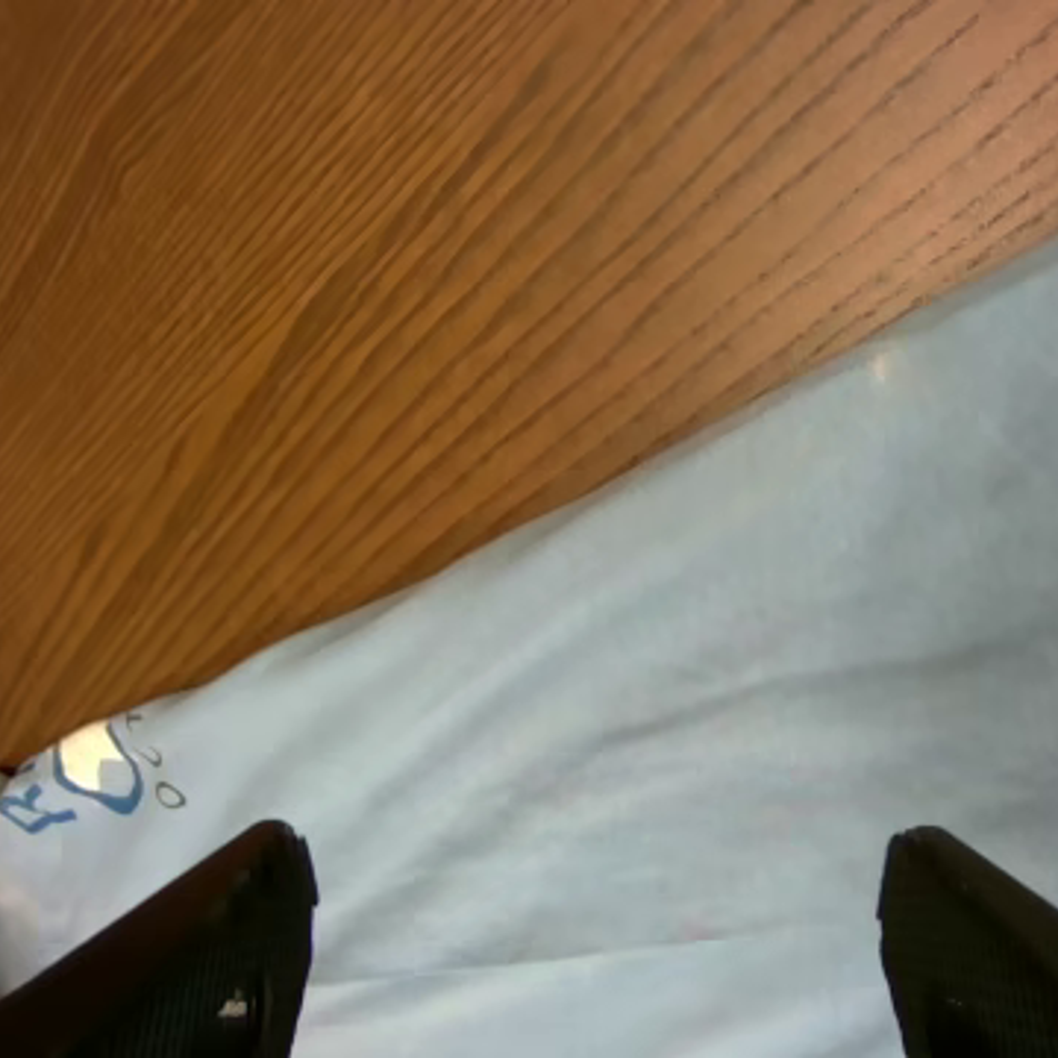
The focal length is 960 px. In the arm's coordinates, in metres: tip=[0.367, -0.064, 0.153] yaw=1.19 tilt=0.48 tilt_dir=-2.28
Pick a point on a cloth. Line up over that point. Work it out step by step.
Cloth: at (1050, 598)
Where the gripper would land: (891, 507)
Error right in the image ≈ 0.038 m
Error up in the image ≈ -0.017 m
Image right, in the arm's axes = (cos(yaw), sin(yaw)) = (cos(1.19), sin(1.19)) = (0.372, 0.928)
Image up, in the arm's axes = (-sin(yaw), cos(yaw)) = (-0.928, 0.372)
Move = error right × image right + error up × image up = 0.038 × (0.372, 0.928) + (-0.017) × (-0.928, 0.372) = (0.030, 0.029) m
New position = tip + move = (0.367, -0.064) + (0.030, 0.029) = (0.397, -0.035) m
Length of the move = √(0.030² + 0.029²) = 0.042 m
Lined up already (within 0.02 m)? 0.042 ≥ 0.02, so no
